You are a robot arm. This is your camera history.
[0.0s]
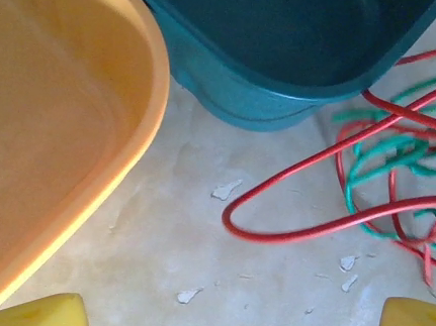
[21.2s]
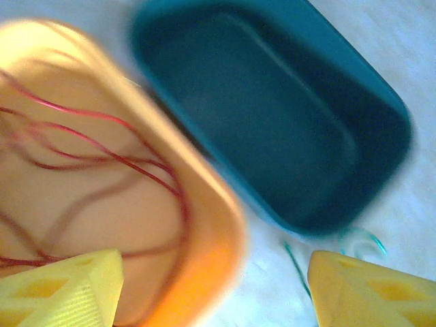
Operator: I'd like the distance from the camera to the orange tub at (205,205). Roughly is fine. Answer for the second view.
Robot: about 24 cm
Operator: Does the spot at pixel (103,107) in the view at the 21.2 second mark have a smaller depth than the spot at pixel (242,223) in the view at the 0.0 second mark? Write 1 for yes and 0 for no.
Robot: 0
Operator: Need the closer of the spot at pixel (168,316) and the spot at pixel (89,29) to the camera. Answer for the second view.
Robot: the spot at pixel (168,316)
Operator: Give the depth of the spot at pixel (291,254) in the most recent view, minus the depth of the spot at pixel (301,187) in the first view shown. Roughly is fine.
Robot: 4 cm
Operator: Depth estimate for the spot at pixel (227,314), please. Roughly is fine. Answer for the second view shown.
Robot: about 23 cm
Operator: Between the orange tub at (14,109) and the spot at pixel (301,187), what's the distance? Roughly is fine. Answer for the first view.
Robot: about 14 cm
